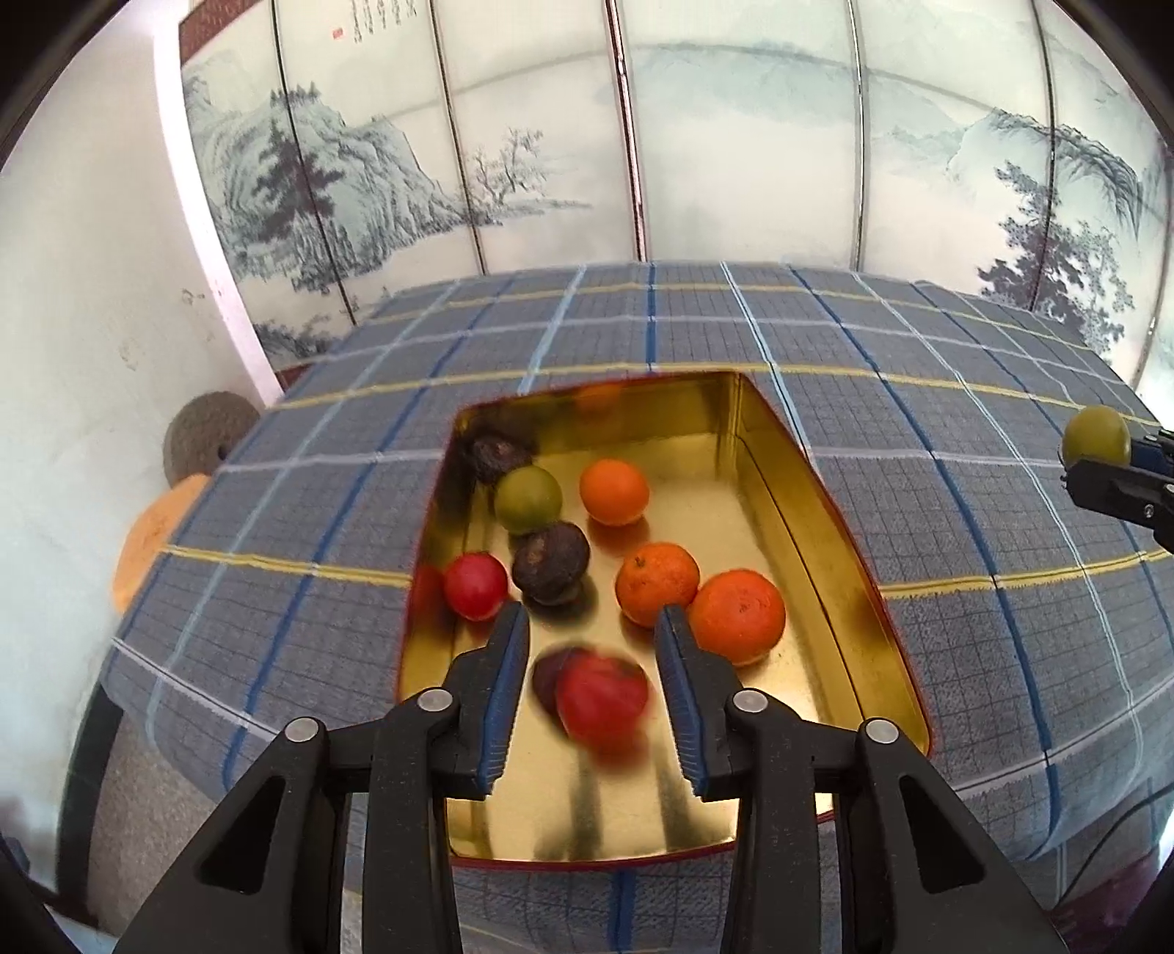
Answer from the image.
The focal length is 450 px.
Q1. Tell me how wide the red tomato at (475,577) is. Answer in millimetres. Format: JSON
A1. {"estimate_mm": 30}

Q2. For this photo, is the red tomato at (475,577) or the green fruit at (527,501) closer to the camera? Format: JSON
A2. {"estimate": "red tomato"}

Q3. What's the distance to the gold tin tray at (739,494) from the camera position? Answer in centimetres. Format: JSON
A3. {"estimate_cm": 25.1}

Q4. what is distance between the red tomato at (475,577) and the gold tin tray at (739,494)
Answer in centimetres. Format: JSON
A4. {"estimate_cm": 15.4}

